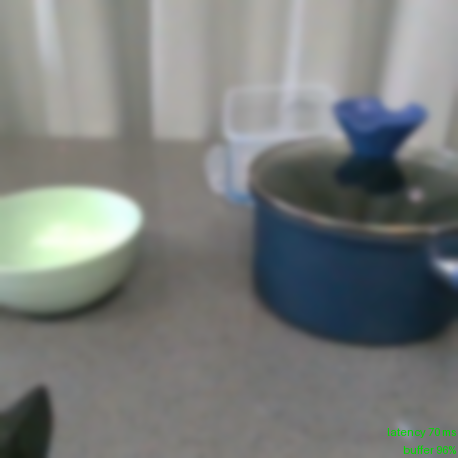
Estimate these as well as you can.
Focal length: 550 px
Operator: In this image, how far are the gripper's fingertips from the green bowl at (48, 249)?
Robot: 37.3 centimetres
